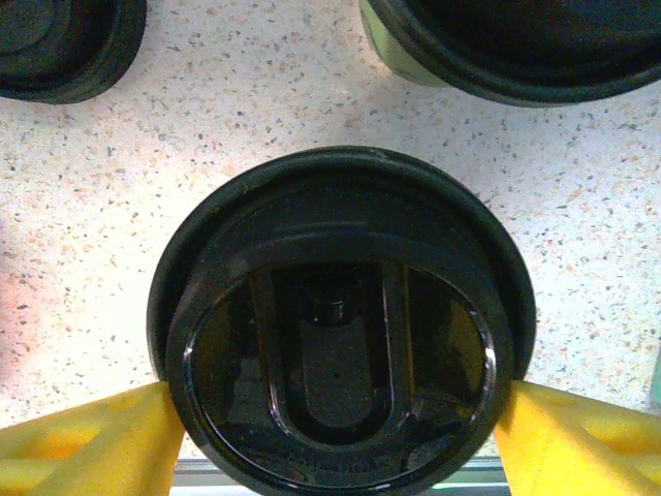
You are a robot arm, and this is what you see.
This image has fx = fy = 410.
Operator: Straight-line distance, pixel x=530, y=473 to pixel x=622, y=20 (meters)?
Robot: 0.081 meters
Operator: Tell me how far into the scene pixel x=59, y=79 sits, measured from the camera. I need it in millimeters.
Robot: 160 millimeters
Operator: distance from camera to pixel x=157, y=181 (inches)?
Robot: 7.5 inches
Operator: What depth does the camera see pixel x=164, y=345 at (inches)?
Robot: 3.8 inches
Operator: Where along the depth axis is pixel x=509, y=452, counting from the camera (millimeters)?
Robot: 85 millimeters
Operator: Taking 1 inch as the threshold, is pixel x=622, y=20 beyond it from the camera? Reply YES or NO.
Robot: YES
